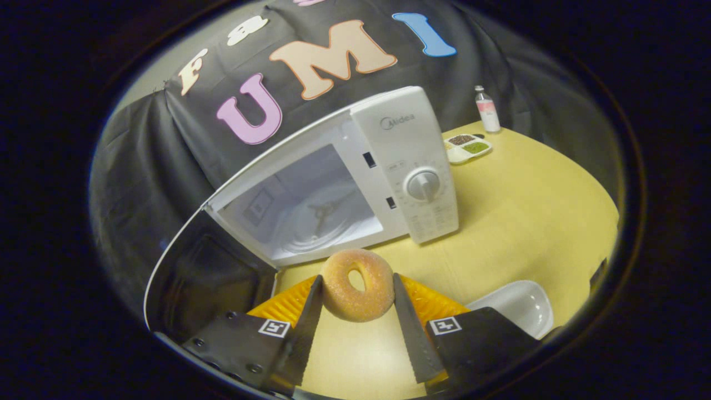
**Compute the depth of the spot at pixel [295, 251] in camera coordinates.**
0.343 m

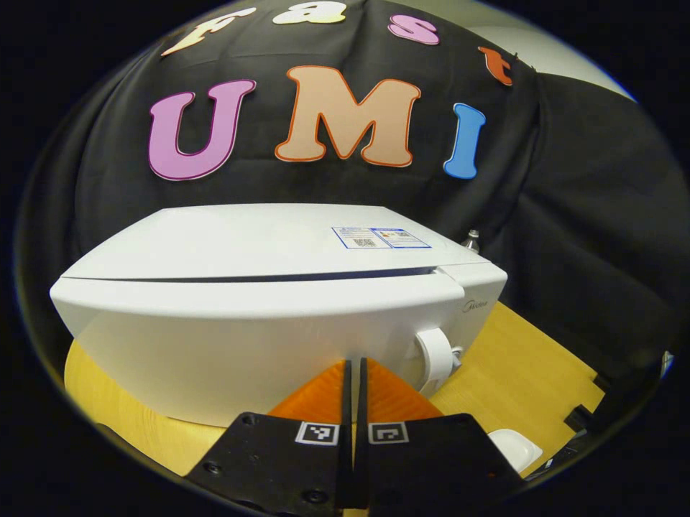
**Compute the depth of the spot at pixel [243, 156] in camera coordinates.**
0.440 m

